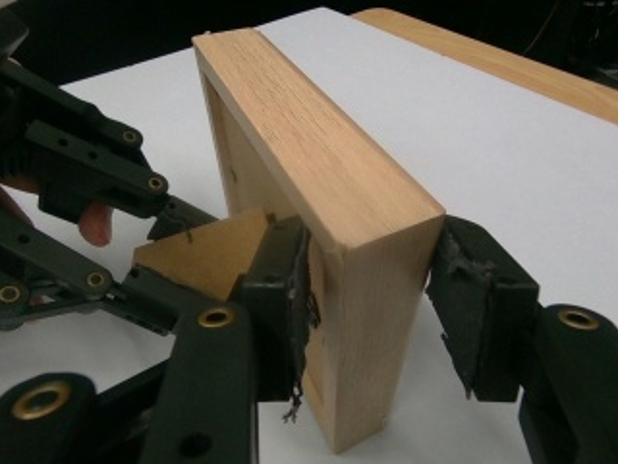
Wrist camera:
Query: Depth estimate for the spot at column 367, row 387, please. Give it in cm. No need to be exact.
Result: 13 centimetres
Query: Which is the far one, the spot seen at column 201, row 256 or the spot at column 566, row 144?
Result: The spot at column 566, row 144
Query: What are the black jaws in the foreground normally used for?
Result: They are normally used for gripping and holding objects.
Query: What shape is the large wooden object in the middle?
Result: It is a flat rectangular box or frame shape with straight edges.
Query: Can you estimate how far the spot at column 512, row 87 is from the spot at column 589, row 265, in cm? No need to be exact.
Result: 20 centimetres
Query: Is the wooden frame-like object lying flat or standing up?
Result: Standing up on its edge
